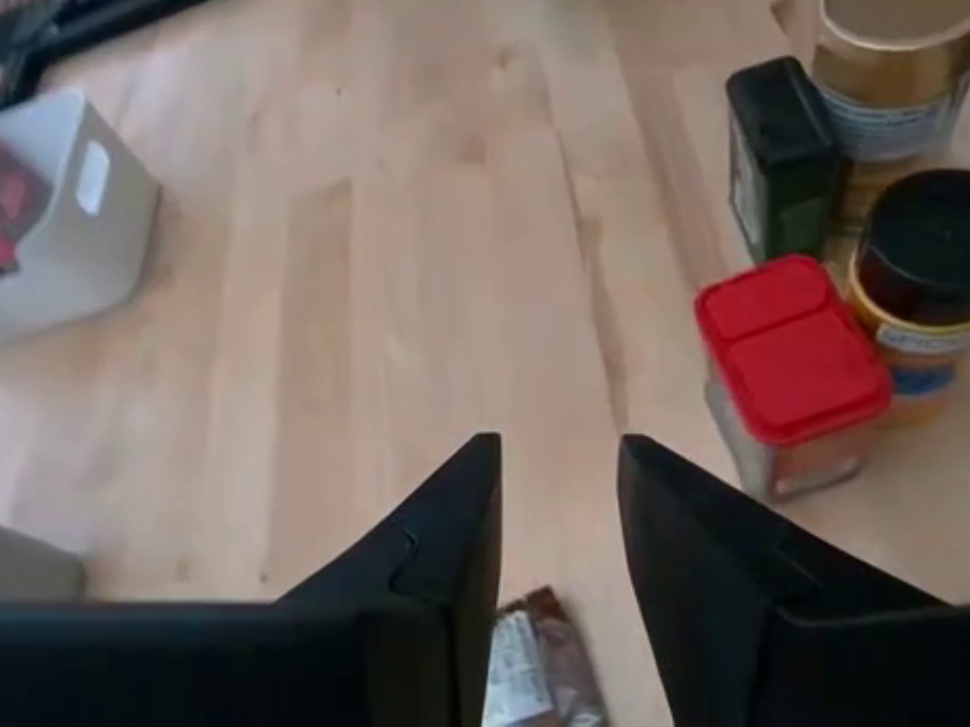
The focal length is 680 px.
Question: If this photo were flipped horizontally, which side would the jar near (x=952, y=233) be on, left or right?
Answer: Left

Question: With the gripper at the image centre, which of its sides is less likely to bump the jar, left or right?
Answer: Left

